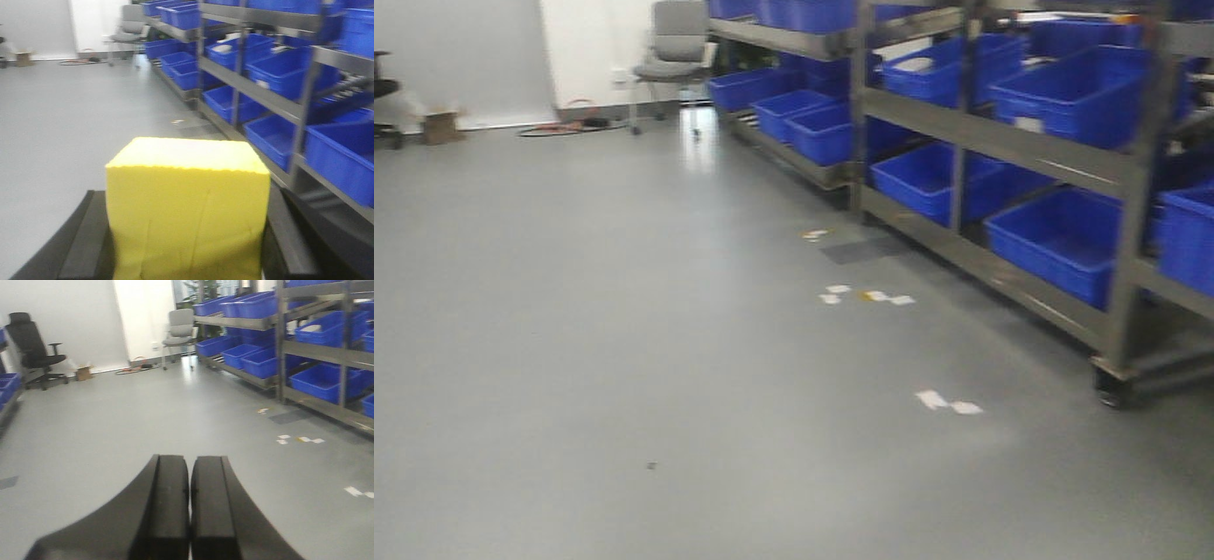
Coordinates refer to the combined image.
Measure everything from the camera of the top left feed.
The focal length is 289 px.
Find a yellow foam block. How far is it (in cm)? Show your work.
Location: (187, 210)
Edge pixels: (107, 208), (266, 208)
Apparent span = 266 - 107 = 159 px
Real span ~ 4.9 cm
Depth = focal length * real span / apparent span = 289 * 4.9 / 159 = 8.9 cm
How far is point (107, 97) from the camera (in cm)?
308.0
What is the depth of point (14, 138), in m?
2.225
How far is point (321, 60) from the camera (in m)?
1.193
